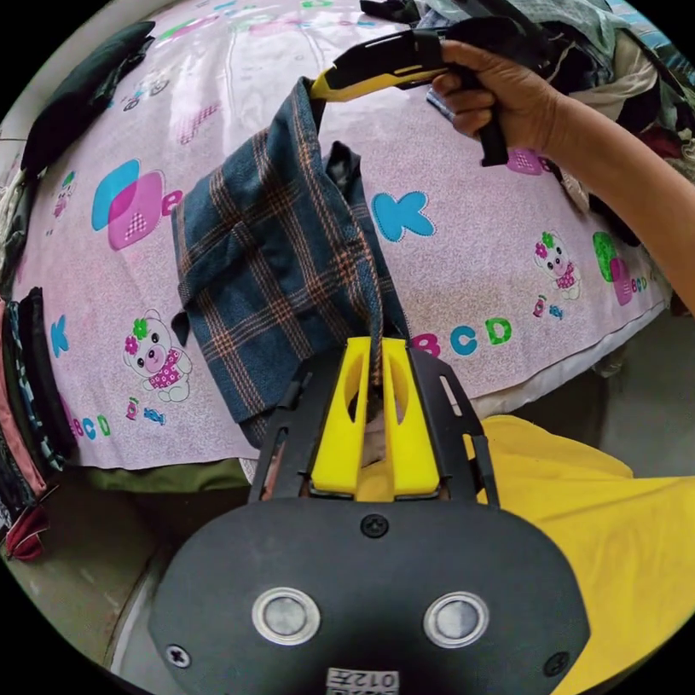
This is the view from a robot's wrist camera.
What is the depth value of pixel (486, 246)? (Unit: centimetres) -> around 39.8 centimetres
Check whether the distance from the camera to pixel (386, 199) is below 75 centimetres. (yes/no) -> yes
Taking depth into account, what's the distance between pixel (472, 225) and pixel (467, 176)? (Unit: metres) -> around 0.119 metres
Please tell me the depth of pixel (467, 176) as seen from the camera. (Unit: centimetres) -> around 38.5 centimetres
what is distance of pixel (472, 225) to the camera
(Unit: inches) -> around 15.5 inches
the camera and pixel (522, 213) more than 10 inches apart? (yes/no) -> yes
